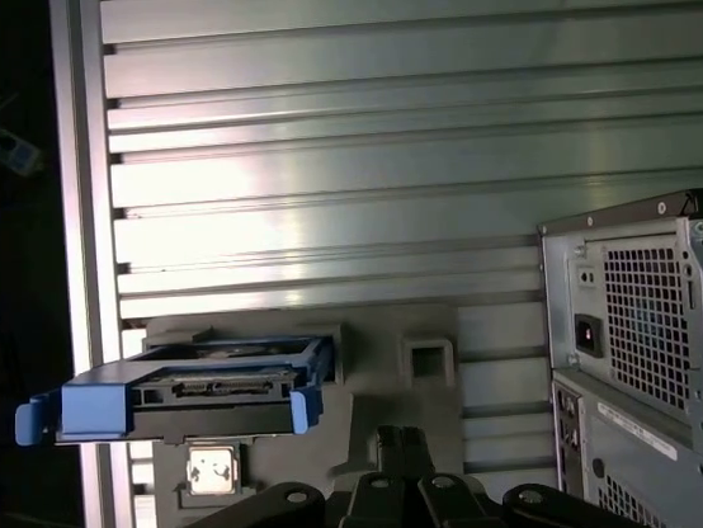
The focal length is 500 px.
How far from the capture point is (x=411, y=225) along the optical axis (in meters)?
0.354

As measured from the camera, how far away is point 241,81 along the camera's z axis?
35.7 centimetres

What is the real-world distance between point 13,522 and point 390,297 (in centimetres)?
133.8

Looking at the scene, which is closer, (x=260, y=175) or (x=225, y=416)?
(x=225, y=416)

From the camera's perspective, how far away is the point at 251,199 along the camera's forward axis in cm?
35.8

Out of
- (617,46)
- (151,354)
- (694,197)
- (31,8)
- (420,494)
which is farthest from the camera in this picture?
(31,8)

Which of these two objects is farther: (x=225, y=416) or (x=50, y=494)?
(x=50, y=494)

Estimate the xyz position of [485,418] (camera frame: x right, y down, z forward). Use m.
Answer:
(0.095, 0.109, 0.353)

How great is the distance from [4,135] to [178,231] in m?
1.107

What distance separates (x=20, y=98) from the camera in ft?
3.878

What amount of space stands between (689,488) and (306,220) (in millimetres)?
261

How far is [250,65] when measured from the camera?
356mm

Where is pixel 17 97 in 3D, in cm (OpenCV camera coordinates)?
(-78.3, -39.1, 118.2)

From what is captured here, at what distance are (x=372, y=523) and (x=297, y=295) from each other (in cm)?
27.0

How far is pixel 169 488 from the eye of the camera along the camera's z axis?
35.1 centimetres

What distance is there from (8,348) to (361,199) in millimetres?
1190

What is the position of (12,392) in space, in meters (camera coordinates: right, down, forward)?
(-0.798, 0.303, 1.196)

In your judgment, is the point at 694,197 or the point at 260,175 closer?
the point at 694,197

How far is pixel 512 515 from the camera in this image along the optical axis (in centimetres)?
10.3

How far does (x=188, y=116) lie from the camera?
1.177ft

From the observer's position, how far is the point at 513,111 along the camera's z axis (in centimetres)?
35.0

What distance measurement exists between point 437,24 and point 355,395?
26.8 centimetres

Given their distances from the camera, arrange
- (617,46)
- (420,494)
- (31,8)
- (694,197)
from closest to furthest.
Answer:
(420,494) < (694,197) < (617,46) < (31,8)
